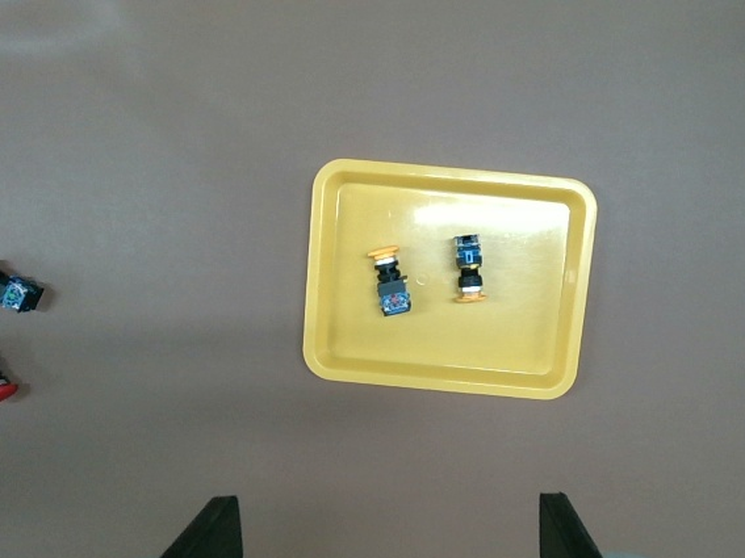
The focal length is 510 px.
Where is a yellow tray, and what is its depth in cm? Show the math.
Pixel: (509, 344)
Edge pixels: (309, 266), (585, 291)
Apparent span = sqrt((585 - 309)^2 + (291 - 266)^2) = 277 px
Physical span ≈ 32.9 cm
Depth = focal length * physical span / apparent span = 510 * 32.9 / 277 = 60.6 cm
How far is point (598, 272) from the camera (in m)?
0.623
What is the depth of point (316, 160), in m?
0.619
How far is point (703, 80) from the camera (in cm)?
59.3
